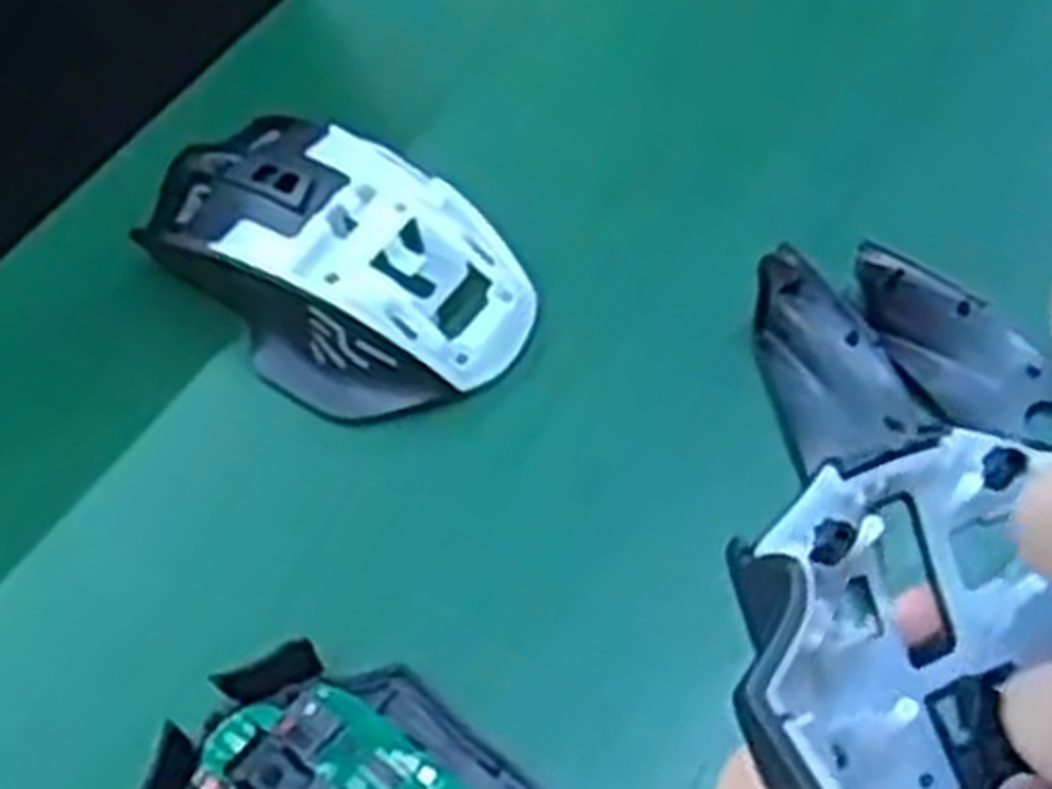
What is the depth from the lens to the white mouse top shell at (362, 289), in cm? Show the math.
Opposite edges: (217, 141), (475, 396)
Physical span across the view: about 10.1 cm
Apparent span = sqrt((475 - 217)^2 + (396 - 141)^2) = 363 px
Focal length: about 1530 px
Distance from the camera = focal length * physical span / apparent span = 1530 * 10.1 / 363 = 42.6 cm
